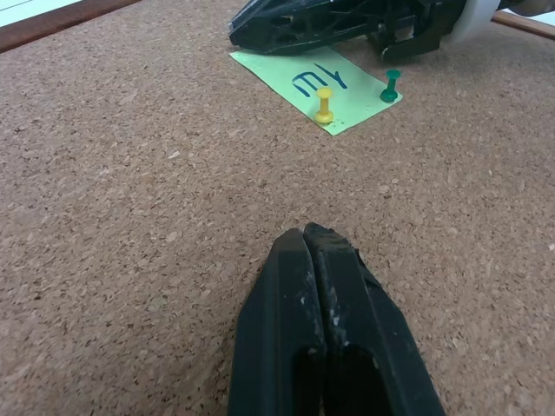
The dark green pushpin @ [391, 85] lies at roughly 6.3 inches from the camera.
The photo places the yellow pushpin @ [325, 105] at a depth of 5.5 inches.
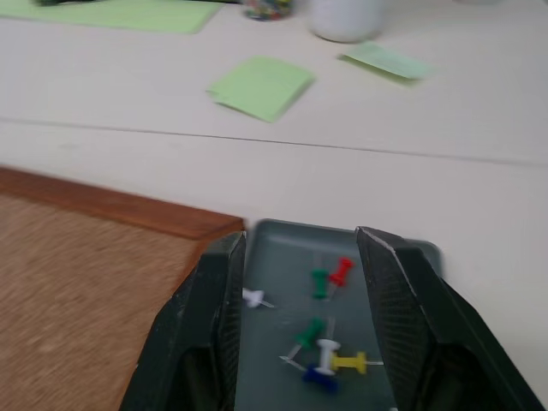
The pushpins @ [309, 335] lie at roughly 5.9 inches from the camera.
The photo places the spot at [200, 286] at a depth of 2.7 inches.
